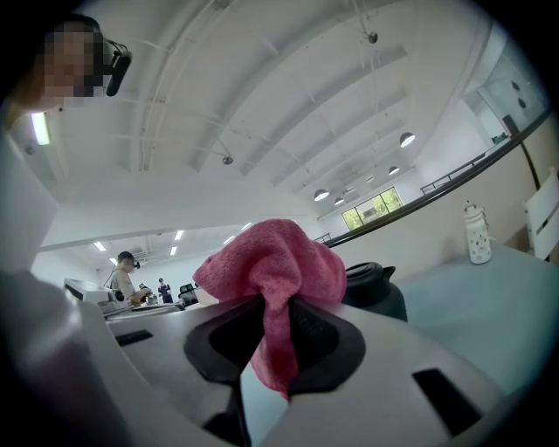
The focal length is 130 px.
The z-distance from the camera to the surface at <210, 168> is 110.7 inches.
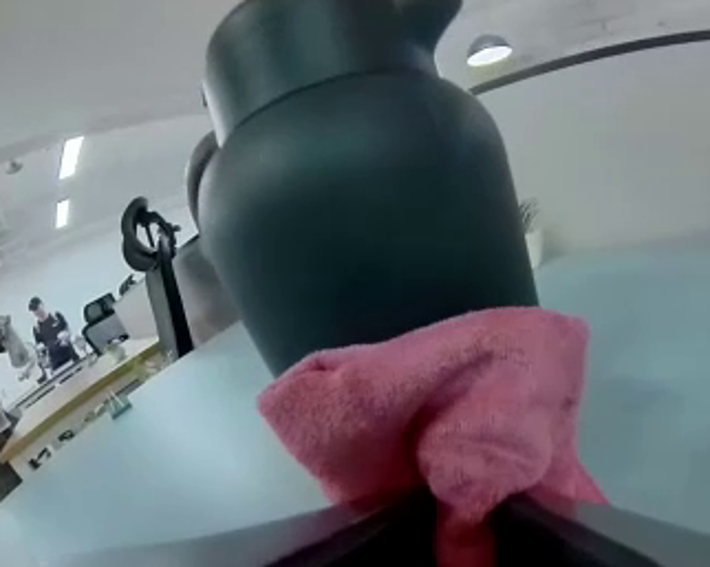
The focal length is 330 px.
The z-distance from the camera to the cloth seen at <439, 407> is 3.6 inches.
